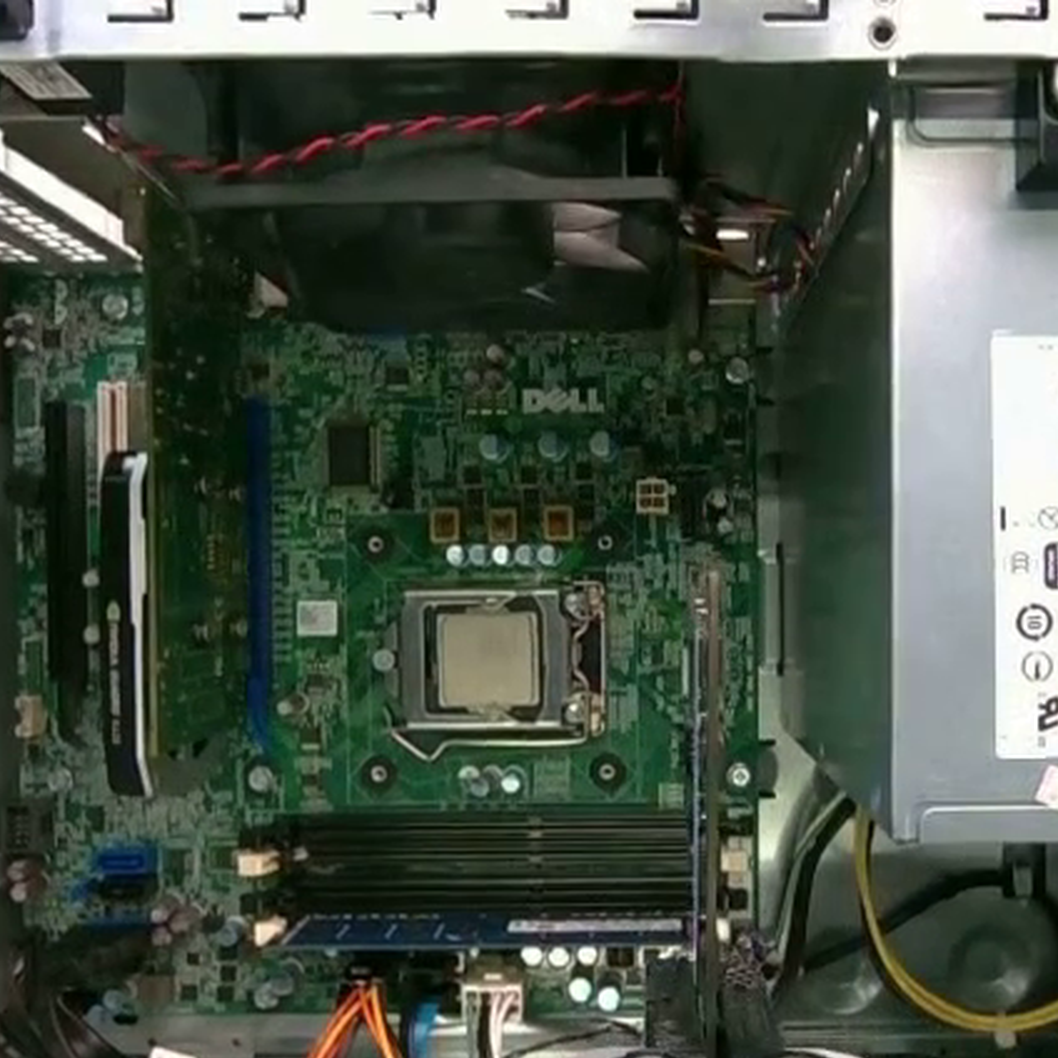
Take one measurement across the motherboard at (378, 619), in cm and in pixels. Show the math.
True size: about 24.4 cm
Opposite edges: (18, 616), (756, 623)
Size in pixels = sqrt((756 - 18)^2 + (623 - 616)^2) = 738 px
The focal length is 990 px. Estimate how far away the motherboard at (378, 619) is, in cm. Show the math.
Depth = focal length * true size / size in pixels = 990 * 24.4 / 738 = 32.7 cm
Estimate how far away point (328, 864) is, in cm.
32.2
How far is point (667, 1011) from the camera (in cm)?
13.9
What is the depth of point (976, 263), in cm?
18.2
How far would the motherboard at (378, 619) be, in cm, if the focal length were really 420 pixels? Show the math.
Depth = focal length * true size / size in pixels = 420 * 24.4 / 738 = 13.9 cm
